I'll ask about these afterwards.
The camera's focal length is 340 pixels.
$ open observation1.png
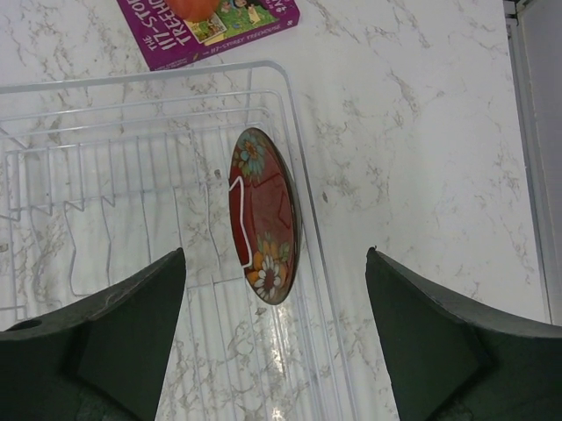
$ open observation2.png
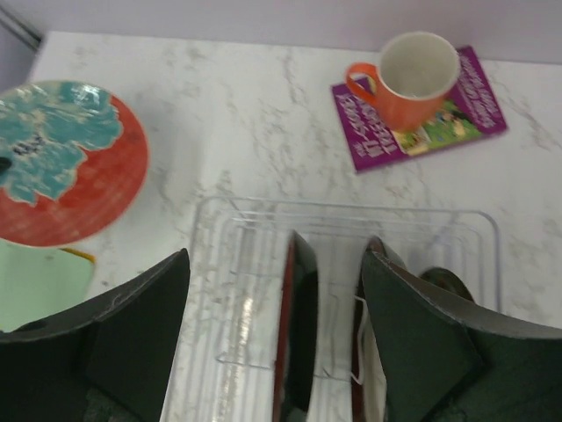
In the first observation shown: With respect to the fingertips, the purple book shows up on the left side of the frame.
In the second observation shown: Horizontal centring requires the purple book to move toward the left.
